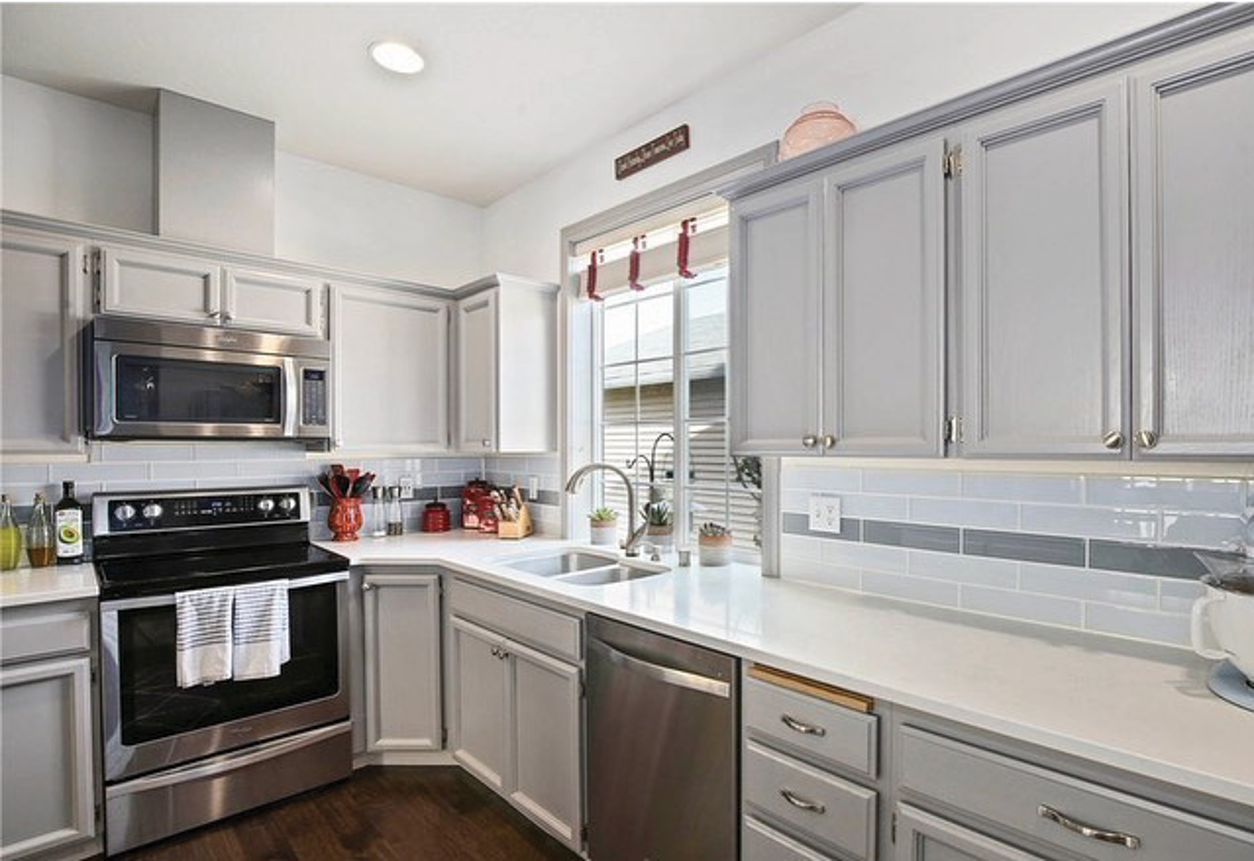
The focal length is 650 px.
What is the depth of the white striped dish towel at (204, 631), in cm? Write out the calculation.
Endpoints: (204, 589), (204, 685)
True size ~ 32.7 cm
Size in the image = 685 - 589 = 96 px
Depth = focal length * true size / size in the image = 650 * 32.7 / 96 = 221.4 cm
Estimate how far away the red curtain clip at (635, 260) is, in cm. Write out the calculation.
Endpoints: (634, 236), (637, 291)
True size ~ 23.9 cm
Size in the image = sqrt((637 - 634)**2 + (291 - 236)**2) = 55 px
Depth = focal length * true size / size in the image = 650 * 23.9 / 55 = 282.5 cm
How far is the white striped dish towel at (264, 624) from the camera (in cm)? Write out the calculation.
Endpoints: (259, 582), (261, 679)
True size ~ 34.4 cm
Size in the image = sqrt((261 - 259)**2 + (679 - 582)**2) = 97 px
Depth = focal length * true size / size in the image = 650 * 34.4 / 97 = 230.5 cm
